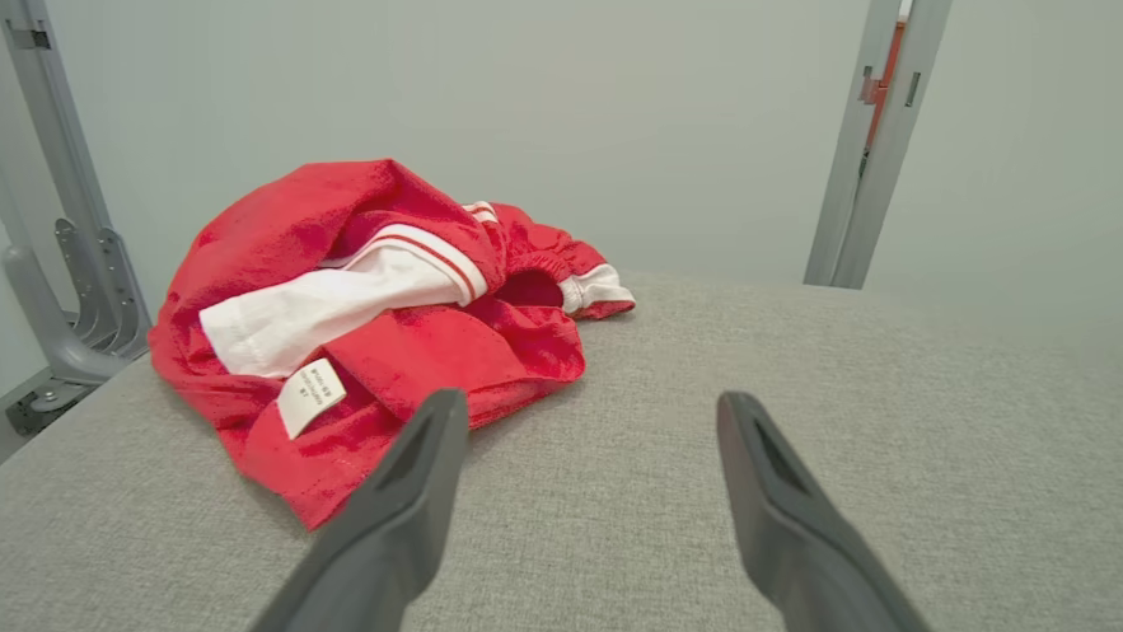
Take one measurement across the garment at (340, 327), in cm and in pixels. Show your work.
Physical span: about 22.1 cm
Endpoints: (196, 409), (529, 220)
Apparent span = sqrt((529 - 196)^2 + (409 - 220)^2) = 383 px
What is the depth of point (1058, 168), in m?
0.68
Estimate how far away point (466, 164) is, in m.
0.76
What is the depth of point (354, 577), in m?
0.07
